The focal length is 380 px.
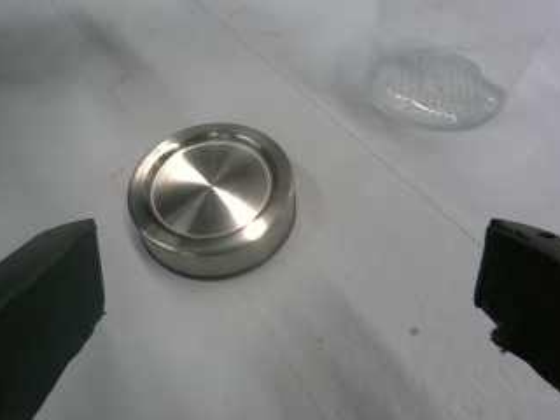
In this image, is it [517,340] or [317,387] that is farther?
[317,387]

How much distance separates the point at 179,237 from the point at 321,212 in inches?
2.54

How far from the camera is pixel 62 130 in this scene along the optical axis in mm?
211

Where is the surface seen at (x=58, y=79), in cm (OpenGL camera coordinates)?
(-14.5, 8.5, -23.8)

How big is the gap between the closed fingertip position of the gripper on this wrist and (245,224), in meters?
0.040

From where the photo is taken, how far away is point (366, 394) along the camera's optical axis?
0.132 meters

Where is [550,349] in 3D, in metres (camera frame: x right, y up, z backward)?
(0.049, -0.025, -0.073)

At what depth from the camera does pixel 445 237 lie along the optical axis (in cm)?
16.6

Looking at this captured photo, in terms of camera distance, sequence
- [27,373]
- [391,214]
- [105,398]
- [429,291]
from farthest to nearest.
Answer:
[391,214]
[429,291]
[105,398]
[27,373]

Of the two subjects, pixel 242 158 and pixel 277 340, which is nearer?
pixel 277 340

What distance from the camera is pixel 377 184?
0.182 meters

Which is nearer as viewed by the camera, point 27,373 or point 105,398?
point 27,373

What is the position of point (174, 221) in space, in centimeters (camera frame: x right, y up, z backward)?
(-4.3, -0.5, -15.3)

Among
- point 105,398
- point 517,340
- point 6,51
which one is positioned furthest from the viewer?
point 6,51

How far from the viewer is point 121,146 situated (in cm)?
20.2

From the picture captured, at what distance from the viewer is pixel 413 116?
0.207 metres

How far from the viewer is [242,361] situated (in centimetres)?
13.8

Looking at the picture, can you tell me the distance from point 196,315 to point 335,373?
5.6 centimetres

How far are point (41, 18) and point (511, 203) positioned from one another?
0.340 meters

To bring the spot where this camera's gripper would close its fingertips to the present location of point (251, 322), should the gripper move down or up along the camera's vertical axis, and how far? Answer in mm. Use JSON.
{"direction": "down", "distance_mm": 37}

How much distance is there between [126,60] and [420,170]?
0.647 ft

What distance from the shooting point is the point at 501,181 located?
0.595 ft

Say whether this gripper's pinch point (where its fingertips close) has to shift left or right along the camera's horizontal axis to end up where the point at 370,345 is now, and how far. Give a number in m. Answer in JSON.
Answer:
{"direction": "right", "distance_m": 0.032}

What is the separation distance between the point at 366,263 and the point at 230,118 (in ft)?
0.361

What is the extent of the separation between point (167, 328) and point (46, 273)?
0.290ft

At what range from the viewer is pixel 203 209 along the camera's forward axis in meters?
0.155

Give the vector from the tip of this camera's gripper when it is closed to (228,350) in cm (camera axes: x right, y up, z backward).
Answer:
(-2.0, -4.6, -2.8)
